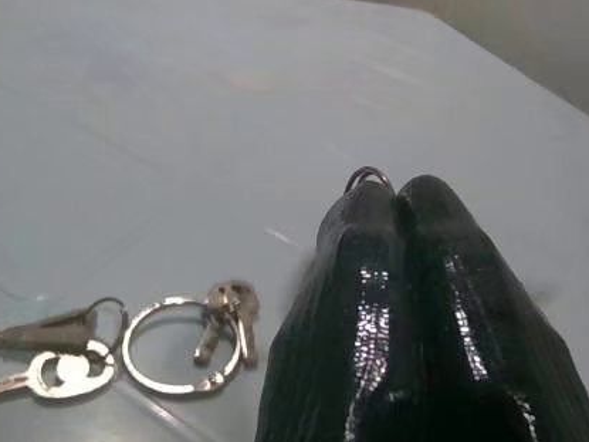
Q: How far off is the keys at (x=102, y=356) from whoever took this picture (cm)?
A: 19.5 cm
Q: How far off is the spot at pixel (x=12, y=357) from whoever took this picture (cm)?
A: 19.0 cm
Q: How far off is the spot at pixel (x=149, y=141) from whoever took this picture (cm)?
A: 33.4 cm
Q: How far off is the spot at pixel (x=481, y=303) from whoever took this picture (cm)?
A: 6.5 cm
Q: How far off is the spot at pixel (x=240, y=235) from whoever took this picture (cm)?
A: 27.1 cm
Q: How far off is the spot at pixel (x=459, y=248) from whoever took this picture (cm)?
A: 7.2 cm
